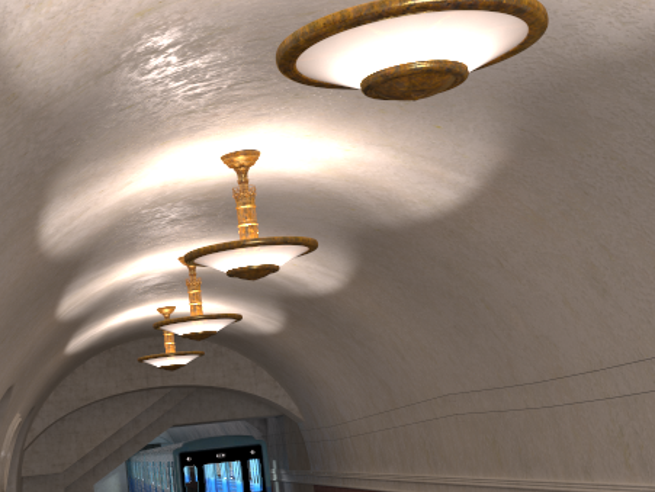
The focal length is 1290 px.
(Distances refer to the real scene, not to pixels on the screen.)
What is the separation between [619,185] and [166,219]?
15.8 feet

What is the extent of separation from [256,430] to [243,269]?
21.8 m

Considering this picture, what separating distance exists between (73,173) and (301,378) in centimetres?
1389

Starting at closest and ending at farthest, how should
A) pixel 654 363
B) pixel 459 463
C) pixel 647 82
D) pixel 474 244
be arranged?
pixel 647 82 → pixel 654 363 → pixel 474 244 → pixel 459 463

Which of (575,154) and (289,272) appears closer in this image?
(575,154)

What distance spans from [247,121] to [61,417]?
15.6 m

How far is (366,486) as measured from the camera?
783 inches

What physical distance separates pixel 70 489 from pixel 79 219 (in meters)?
16.7

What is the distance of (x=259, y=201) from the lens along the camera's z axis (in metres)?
11.6

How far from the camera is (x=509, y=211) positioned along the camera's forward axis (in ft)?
31.7

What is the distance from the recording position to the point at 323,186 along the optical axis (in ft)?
35.6

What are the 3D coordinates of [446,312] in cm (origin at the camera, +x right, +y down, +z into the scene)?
(116, 66, 1284)

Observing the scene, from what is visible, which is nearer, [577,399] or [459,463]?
[577,399]

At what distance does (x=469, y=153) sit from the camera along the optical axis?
899 centimetres

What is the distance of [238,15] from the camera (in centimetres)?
650

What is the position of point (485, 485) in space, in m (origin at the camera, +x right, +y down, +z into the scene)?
(1.69, 2.57, 13.91)

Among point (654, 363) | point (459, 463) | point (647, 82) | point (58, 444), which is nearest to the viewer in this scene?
point (647, 82)

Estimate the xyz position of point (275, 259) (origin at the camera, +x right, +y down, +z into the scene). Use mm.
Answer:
(-383, 96, 9422)

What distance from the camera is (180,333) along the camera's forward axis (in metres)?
14.2

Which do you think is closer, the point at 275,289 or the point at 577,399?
the point at 577,399

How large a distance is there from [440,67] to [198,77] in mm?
2908

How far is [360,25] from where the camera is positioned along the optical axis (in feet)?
14.9

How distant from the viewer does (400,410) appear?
1682 centimetres
